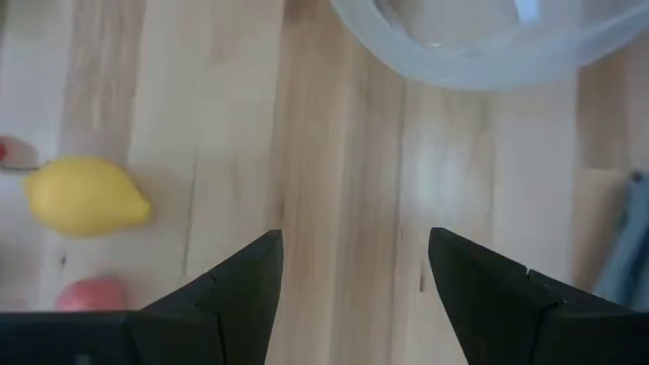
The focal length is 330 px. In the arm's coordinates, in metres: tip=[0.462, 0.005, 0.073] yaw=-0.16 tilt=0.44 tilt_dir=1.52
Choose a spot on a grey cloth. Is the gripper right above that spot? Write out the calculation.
Grey cloth: at (623, 284)
Going straight down, the gripper lands at: (352, 228)
Gap right in the image ≈ 0.141 m
Gap up in the image ≈ -0.029 m
Image right, in the arm's axes = (cos(yaw), sin(yaw)) = (cos(-0.16), sin(-0.16)) = (0.987, -0.159)
Image up, in the arm's axes = (-sin(yaw), cos(yaw)) = (0.159, 0.987)
Move = gap right × image right + gap up × image up = 0.141 × (0.987, -0.159) + (-0.029) × (0.159, 0.987) = (0.135, -0.051) m
New position = tip + move = (0.462, 0.005) + (0.135, -0.051) = (0.597, -0.046) m
Distance to move = √(0.135² + (-0.051)²) = 0.144 m
Lined up (within 0.02 m)? 0.144 ≥ 0.02, so no
